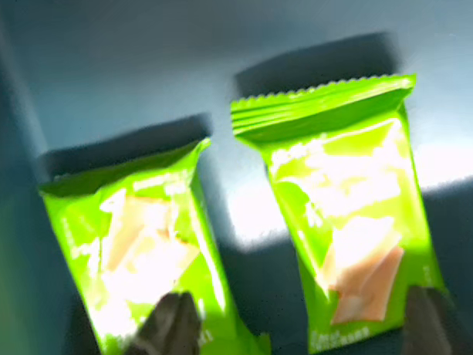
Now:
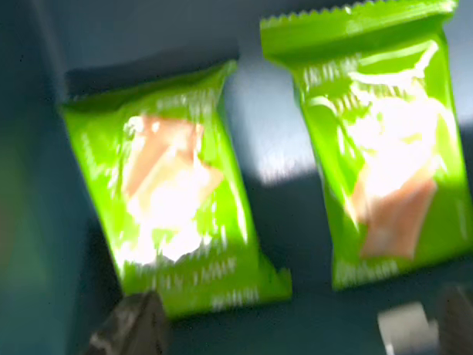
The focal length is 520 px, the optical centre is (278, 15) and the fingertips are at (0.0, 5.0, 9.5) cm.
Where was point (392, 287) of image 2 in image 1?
[364, 351]
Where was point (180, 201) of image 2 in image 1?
[158, 276]
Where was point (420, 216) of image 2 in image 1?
[389, 281]
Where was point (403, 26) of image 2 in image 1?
[365, 105]
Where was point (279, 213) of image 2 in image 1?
[255, 283]
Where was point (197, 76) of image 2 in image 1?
[171, 156]
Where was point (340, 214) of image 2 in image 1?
[312, 284]
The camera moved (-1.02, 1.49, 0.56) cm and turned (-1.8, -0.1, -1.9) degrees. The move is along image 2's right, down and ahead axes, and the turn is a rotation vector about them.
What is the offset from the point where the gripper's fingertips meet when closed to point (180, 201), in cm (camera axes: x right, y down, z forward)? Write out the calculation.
Same point in image 1: (158, 276)
Lens distortion: small, but non-square pixels can throw off triangulation
Depth by eye: about 16.4 cm
Right of the camera: about -3.1 cm
Down from the camera: about 5.5 cm
Offset = (right, down, depth) - fingertips = (-3.1, 5.5, 16.4) - (0.0, 5.0, 9.5) = (-3.1, 0.5, 6.9) cm
If I closed now, would that point be between the fingertips? no
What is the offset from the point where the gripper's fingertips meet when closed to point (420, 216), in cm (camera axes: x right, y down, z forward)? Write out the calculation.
Same point in image 1: (389, 281)
Lens distortion: small, but non-square pixels can throw off triangulation
Depth by eye: about 17.0 cm
Right of the camera: about 4.6 cm
Down from the camera: about 6.1 cm
Offset = (right, down, depth) - fingertips = (4.6, 6.1, 17.0) - (0.0, 5.0, 9.5) = (4.6, 1.1, 7.5) cm
If I closed now, would that point be between the fingertips? no
